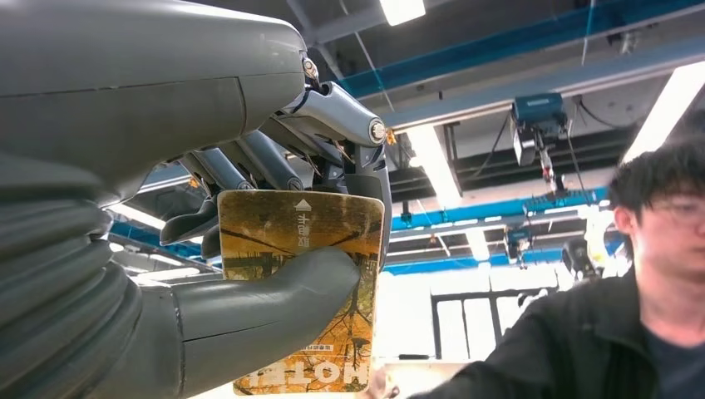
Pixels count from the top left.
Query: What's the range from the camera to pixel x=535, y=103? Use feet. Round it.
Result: 8
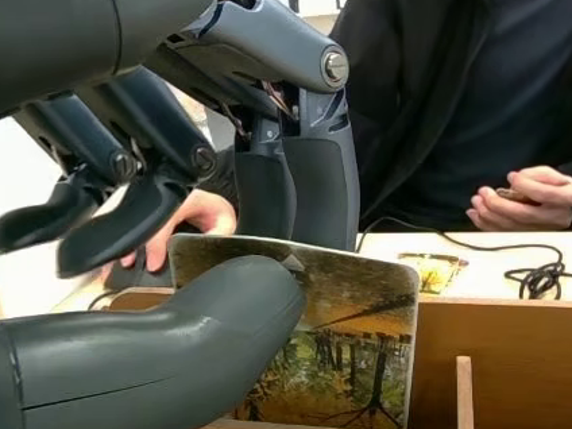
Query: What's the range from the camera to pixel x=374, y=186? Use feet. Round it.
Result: 3
